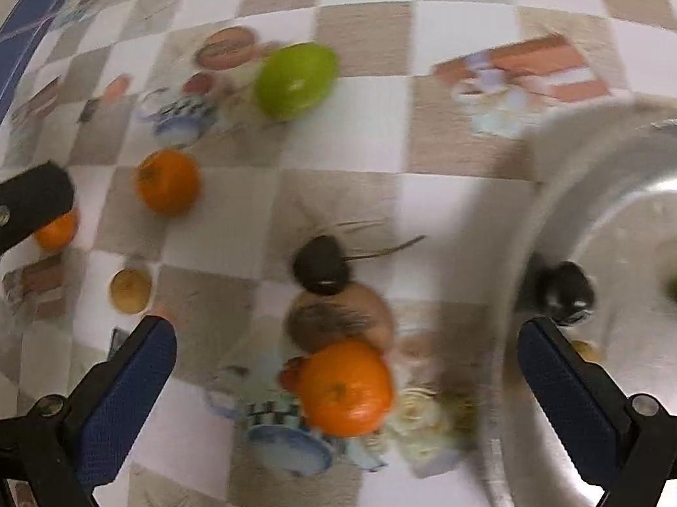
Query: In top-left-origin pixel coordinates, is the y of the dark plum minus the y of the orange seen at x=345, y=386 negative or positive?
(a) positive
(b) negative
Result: b
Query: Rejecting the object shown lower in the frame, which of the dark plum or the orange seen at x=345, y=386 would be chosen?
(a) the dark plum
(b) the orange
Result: a
